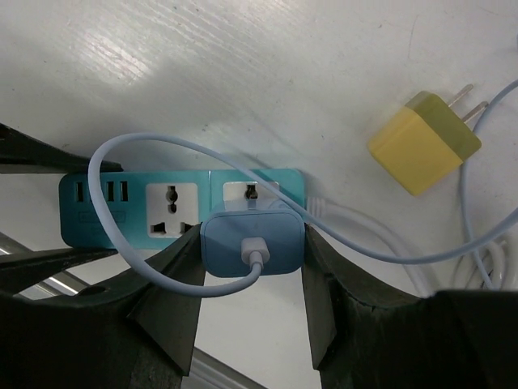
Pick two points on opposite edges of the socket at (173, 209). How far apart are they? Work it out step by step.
Physical size ≈ 3.3 cm
Edge pixels: (147, 211), (198, 209)
Size in pixels = √((198 - 147)² + (211 - 209)²) = 51 px
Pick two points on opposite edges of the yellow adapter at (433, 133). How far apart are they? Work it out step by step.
Physical size ≈ 4.4 cm
Edge pixels: (407, 103), (460, 164)
Size in pixels = √((460 - 407)² + (164 - 103)²) = 81 px
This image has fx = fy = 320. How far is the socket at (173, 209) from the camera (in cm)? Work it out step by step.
Distance = focal length × physical size / size in pixels = 320 × 3.3 / 51 = 20.7 cm
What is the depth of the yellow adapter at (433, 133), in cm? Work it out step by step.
Distance = focal length × physical size / size in pixels = 320 × 4.4 / 81 = 17.4 cm
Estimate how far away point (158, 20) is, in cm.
19.0
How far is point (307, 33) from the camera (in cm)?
18.1
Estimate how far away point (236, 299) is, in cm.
25.9
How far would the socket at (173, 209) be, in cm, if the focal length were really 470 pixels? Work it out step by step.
Distance = focal length × physical size / size in pixels = 470 × 3.3 / 51 = 30.4 cm
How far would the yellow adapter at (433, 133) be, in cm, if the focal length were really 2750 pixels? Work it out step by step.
Distance = focal length × physical size / size in pixels = 2750 × 4.4 / 81 = 149.4 cm
